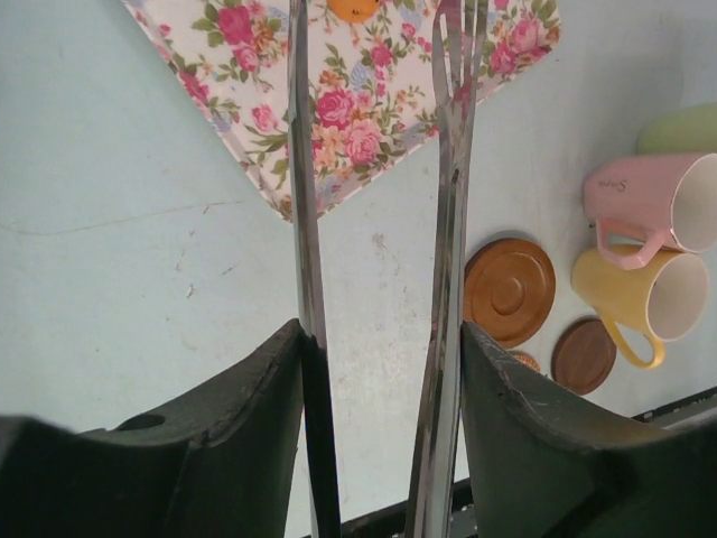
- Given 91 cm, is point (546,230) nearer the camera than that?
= Yes
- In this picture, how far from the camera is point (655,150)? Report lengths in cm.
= 45.3
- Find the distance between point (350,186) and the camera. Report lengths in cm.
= 37.7
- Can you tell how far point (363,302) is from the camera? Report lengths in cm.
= 41.5
